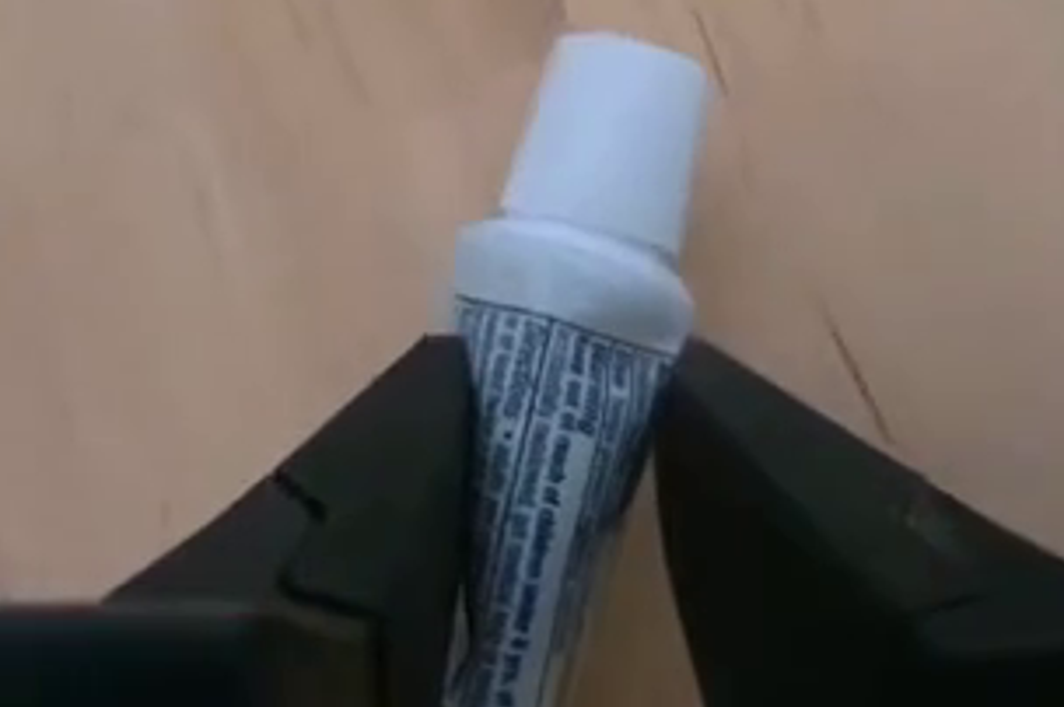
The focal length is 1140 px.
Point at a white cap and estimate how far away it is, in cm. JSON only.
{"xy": [614, 124], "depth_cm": 10.2}
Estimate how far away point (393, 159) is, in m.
0.14
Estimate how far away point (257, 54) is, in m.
0.15
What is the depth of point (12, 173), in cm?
15.2
